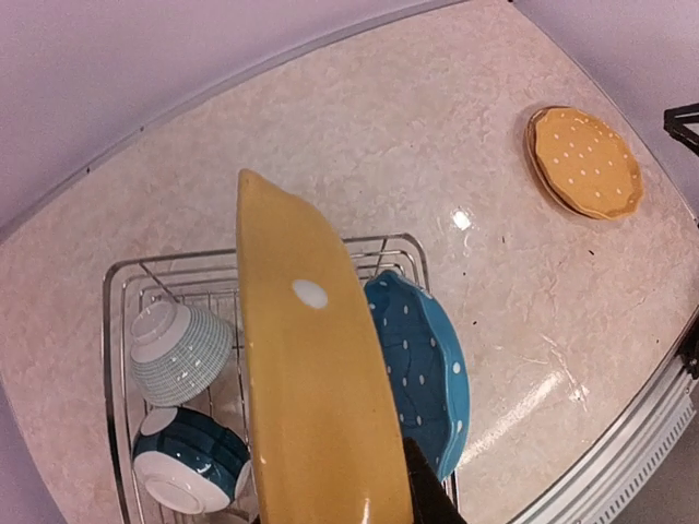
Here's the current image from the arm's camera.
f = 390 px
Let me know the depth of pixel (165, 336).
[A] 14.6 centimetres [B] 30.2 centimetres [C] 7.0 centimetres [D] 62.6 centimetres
[B] 30.2 centimetres
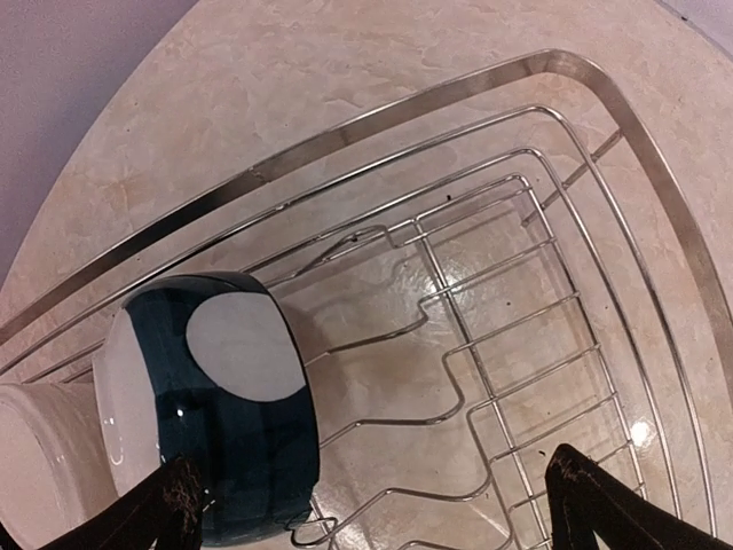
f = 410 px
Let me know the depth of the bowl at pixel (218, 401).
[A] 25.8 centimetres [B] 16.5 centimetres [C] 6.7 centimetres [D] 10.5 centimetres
[D] 10.5 centimetres
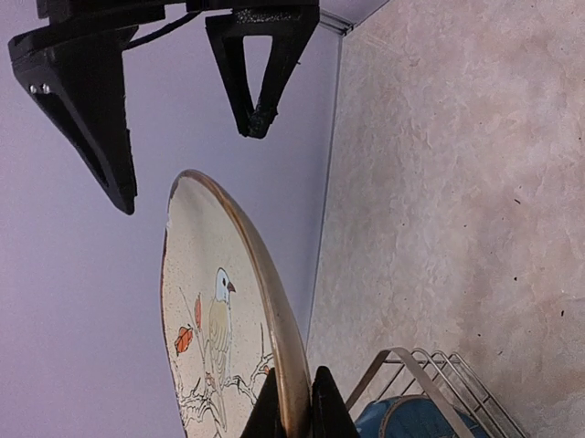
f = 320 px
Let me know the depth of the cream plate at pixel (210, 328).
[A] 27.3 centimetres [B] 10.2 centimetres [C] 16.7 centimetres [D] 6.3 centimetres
[C] 16.7 centimetres
